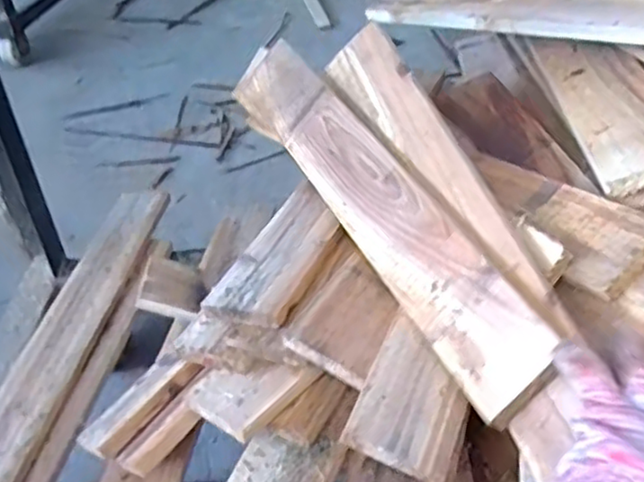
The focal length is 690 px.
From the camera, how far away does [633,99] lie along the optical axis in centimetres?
57.7

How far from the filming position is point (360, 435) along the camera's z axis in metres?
0.457

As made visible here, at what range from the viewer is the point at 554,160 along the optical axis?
612mm

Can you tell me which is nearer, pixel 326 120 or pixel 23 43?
pixel 326 120

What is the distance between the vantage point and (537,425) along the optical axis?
0.447 meters

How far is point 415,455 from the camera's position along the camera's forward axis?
0.453 meters

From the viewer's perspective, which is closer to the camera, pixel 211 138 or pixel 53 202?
pixel 53 202

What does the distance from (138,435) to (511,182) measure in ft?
1.306

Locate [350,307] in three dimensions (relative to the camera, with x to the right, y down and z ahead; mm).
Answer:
(23, 53, 552)

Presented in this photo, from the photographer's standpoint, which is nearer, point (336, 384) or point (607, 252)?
point (607, 252)

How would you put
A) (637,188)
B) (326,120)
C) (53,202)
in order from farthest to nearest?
(53,202), (326,120), (637,188)

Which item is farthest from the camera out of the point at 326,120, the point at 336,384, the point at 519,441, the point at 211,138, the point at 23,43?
the point at 23,43

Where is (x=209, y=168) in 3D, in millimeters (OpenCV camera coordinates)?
(-250, -160, 1522)

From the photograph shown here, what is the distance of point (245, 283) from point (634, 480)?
0.337 metres

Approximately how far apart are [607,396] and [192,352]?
332mm

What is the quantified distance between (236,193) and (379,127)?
0.833m

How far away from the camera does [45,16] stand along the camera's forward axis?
2.285m

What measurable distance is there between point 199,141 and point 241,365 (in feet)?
3.828

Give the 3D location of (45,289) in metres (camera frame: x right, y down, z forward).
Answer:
(-0.366, 0.064, 0.909)

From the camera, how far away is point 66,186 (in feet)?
4.683

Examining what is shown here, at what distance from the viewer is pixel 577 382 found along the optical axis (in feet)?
1.285

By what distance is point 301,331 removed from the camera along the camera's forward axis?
0.521m

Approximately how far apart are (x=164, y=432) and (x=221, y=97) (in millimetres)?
1328
